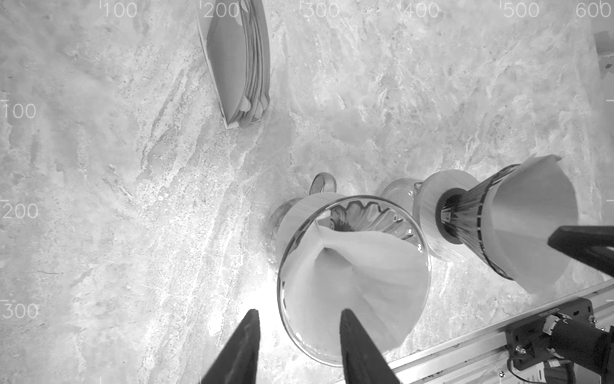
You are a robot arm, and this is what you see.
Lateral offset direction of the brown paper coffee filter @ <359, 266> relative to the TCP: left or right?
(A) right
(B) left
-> (A)
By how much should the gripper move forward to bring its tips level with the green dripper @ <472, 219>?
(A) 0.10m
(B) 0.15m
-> (A)
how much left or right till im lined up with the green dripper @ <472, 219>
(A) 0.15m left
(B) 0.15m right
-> (B)
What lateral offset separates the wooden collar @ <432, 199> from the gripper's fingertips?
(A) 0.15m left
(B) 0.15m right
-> (B)
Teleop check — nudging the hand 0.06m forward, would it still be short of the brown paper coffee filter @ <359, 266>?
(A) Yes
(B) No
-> (A)
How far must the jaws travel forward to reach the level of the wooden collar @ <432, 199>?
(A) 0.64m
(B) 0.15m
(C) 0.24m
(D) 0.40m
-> (B)
